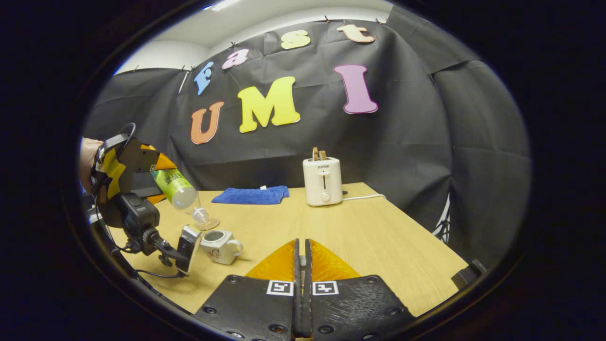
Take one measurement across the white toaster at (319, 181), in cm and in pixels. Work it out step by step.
Physical size ≈ 12.1 cm
Endpoints: (304, 183), (341, 179)
Size in pixels = √((341 − 304)² + (183 − 179)²) = 37 px
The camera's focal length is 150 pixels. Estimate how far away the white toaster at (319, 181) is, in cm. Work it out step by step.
Depth = focal length × physical size ÷ size in pixels = 150 × 12.1 ÷ 37 = 49.1 cm
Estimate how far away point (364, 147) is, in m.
0.64
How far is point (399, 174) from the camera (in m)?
0.60
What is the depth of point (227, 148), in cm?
78.8
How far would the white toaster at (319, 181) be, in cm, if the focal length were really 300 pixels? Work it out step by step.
Depth = focal length × physical size ÷ size in pixels = 300 × 12.1 ÷ 37 = 98.1 cm
